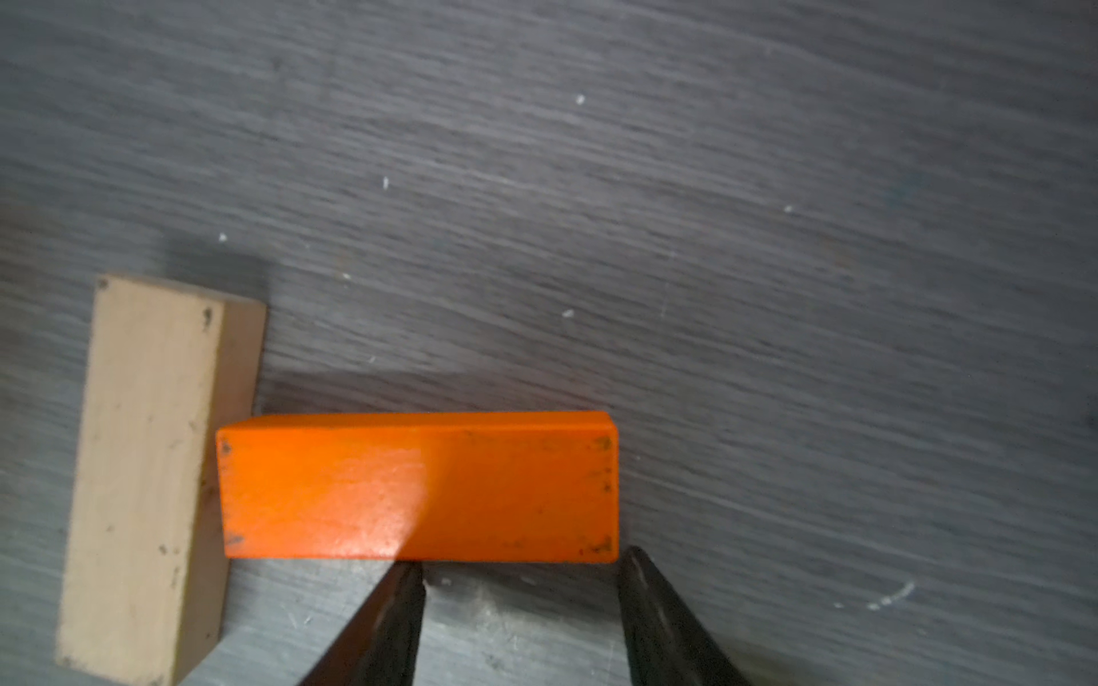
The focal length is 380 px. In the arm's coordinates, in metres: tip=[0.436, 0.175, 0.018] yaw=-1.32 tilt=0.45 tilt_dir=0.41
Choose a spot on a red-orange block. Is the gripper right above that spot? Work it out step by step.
Red-orange block: pixel (478, 487)
Going straight down, the gripper lands at: (534, 557)
Offset right in the image ≈ -0.011 m
Offset up in the image ≈ 0.023 m
Image right, in the arm's axes = (cos(yaw), sin(yaw)) = (cos(-1.32), sin(-1.32)) = (0.248, -0.969)
Image up, in the arm's axes = (-sin(yaw), cos(yaw)) = (0.969, 0.248)
Move = offset right × image right + offset up × image up = -0.011 × (0.248, -0.969) + 0.023 × (0.969, 0.248) = (0.020, 0.016) m
New position = tip + move = (0.436, 0.175) + (0.020, 0.016) = (0.456, 0.191) m
Length of the move = √(0.020² + 0.016²) = 0.026 m
Lined up (within 0.02 m)? 0.026 ≥ 0.02, so no
